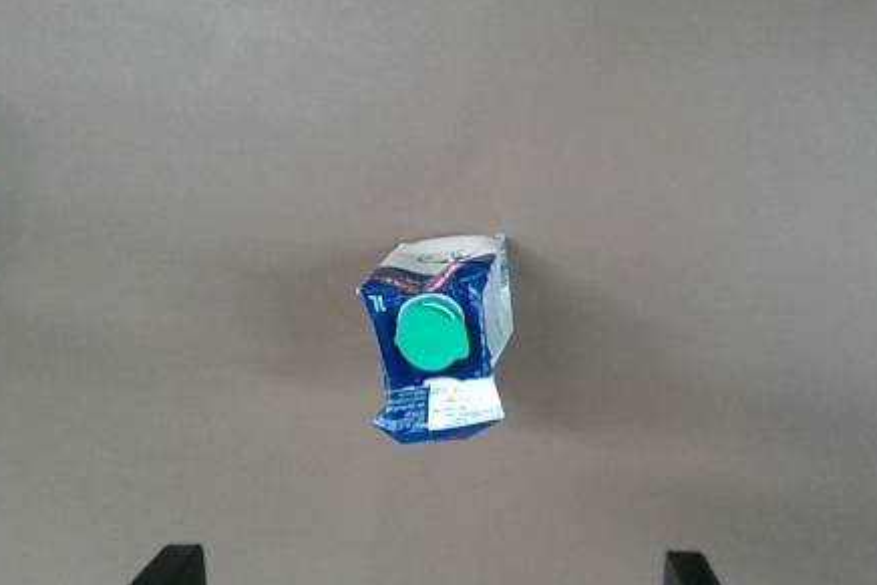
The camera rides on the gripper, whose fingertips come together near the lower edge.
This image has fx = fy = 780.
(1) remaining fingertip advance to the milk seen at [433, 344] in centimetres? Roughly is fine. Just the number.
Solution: 19
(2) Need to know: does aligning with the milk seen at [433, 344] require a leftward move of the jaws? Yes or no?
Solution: Yes.
